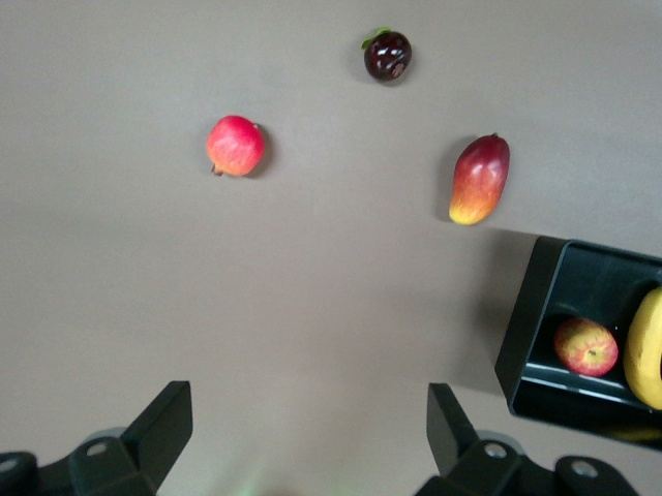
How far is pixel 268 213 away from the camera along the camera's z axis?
1.988 feet

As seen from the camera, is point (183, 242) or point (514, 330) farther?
point (183, 242)

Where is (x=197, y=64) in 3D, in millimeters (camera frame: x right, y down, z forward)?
(-198, -271, 573)

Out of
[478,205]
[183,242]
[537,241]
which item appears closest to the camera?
[478,205]

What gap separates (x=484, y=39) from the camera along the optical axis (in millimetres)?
530

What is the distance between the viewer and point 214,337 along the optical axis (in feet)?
2.144

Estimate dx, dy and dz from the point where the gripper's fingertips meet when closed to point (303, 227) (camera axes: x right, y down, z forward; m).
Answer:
(-0.036, -0.099, 0.440)

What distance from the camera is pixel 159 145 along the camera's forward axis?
0.602 m

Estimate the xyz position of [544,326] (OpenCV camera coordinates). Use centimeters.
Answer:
(31.5, 11.0, 59.6)

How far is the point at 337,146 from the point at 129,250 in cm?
37.0

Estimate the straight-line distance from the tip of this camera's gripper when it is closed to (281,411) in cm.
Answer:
54.9

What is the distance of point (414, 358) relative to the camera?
0.626m

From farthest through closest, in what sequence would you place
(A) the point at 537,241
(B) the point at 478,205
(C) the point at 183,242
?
(C) the point at 183,242, (A) the point at 537,241, (B) the point at 478,205

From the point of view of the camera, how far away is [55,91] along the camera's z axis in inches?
23.65

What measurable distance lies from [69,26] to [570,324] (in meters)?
0.834

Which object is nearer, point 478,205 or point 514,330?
point 478,205

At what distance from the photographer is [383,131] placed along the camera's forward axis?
56.6cm

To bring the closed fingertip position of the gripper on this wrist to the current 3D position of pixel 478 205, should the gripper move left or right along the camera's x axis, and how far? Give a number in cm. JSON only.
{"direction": "right", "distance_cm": 19.8}

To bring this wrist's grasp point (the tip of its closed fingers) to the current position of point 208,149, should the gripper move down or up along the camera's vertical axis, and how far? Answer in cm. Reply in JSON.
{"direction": "up", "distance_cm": 20.0}

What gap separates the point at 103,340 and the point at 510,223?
0.678m

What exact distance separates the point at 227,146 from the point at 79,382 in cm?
50.9

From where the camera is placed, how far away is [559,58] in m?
0.524

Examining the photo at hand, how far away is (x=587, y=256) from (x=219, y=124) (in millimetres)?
542

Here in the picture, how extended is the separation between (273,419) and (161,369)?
207 millimetres

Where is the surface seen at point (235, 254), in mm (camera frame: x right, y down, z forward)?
(-154, 3, 624)

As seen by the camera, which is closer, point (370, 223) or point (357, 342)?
point (370, 223)

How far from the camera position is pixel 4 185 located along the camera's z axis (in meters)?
0.638
